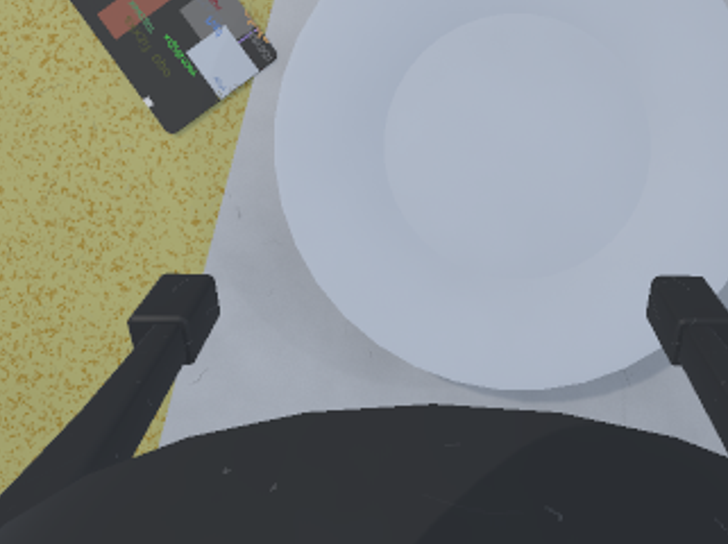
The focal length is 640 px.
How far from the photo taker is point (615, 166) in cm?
23.5

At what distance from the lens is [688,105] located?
0.224m

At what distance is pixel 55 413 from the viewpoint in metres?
0.278

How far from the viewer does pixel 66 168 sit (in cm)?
27.1

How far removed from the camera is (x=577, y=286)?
0.238m

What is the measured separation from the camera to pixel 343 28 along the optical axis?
237 millimetres

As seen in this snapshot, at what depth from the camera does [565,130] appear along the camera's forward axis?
0.778 feet

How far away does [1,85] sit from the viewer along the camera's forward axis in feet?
0.892

